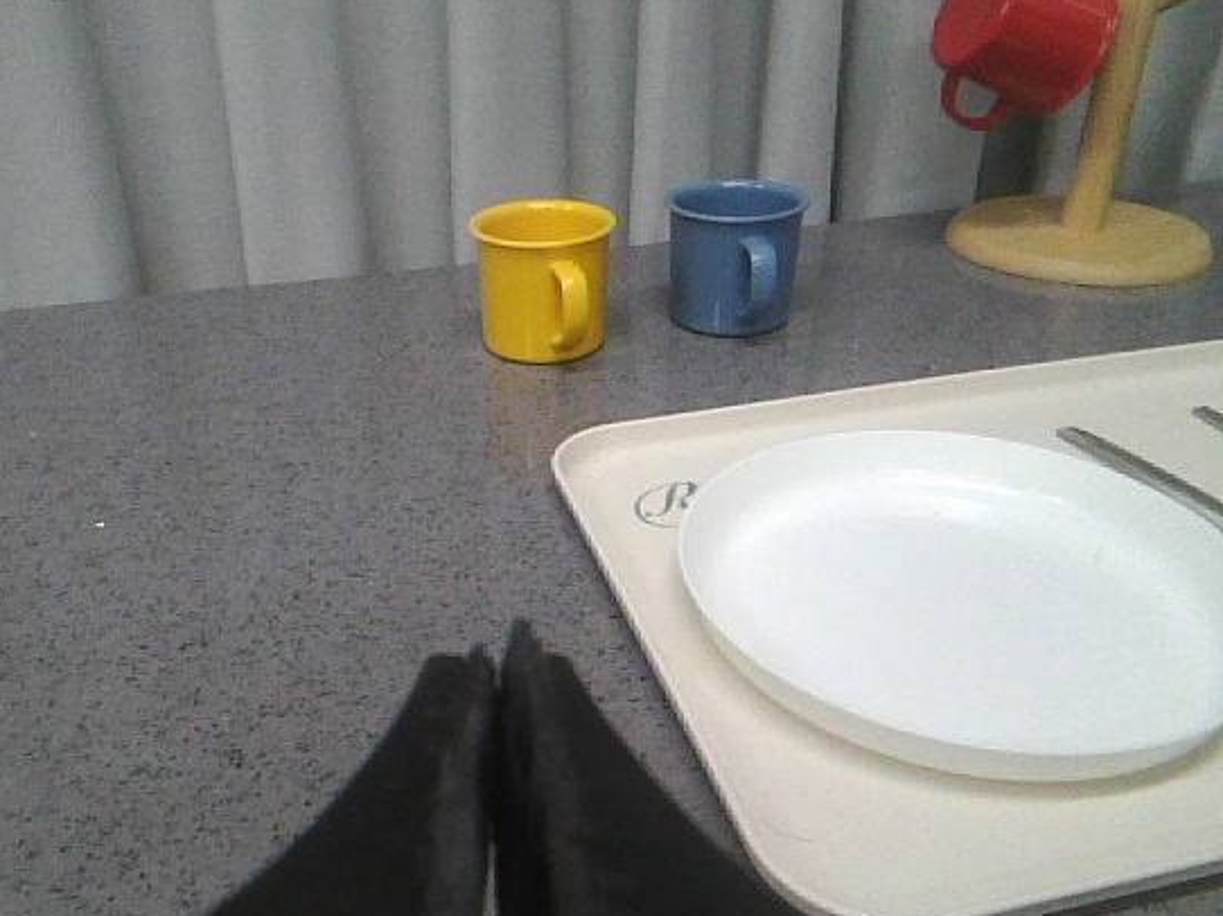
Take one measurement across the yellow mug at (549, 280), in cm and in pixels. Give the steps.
True size ~ 6.6 cm
Edges: (481, 280), (605, 280)
Apparent size = 605 - 481 = 124 px
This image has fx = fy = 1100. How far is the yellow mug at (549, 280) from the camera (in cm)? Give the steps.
Distance from the camera = focal length * true size / apparent size = 1100 * 6.6 / 124 = 58.5 cm
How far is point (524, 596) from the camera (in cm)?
40.4
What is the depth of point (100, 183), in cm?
66.6
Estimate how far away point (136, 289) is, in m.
0.706
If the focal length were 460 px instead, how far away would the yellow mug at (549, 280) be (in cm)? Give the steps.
Distance from the camera = focal length * true size / apparent size = 460 * 6.6 / 124 = 24.5 cm
